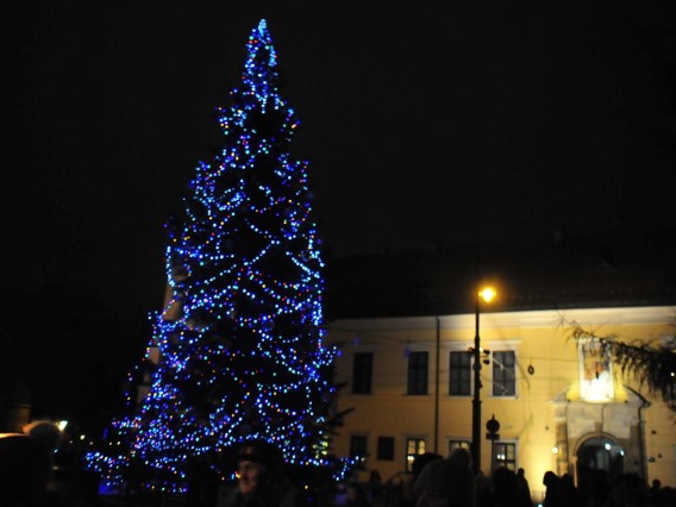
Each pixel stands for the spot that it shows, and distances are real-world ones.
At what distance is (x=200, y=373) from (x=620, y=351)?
7.56 metres

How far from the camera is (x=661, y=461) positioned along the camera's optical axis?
80.2 feet

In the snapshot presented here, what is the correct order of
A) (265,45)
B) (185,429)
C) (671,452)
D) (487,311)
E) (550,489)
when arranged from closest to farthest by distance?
(550,489)
(185,429)
(265,45)
(671,452)
(487,311)

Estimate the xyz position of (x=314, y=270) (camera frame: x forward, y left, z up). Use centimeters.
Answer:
(1391, 50, -37)

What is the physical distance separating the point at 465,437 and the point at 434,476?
25.8 meters

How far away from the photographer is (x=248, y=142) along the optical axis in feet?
46.1

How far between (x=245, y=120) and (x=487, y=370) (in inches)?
741

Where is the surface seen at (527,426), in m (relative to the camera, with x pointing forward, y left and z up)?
(27.05, -7.98, -7.28)

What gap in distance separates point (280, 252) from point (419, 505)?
996 cm

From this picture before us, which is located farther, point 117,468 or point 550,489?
point 117,468

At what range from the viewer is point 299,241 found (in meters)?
13.7

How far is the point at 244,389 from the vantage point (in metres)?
12.5

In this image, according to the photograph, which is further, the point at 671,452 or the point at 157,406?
the point at 671,452

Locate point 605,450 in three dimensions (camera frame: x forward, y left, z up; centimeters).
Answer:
(2592, -1076, -793)

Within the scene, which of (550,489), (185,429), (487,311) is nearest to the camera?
(550,489)

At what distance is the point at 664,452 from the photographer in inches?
965

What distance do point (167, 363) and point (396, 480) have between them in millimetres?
19161

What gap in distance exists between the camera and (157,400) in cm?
1257

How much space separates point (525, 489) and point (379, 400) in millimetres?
22289

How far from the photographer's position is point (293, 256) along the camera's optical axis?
1359 cm

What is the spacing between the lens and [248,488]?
456cm

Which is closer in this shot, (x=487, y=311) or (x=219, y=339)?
(x=219, y=339)

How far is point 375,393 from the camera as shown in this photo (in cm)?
3089
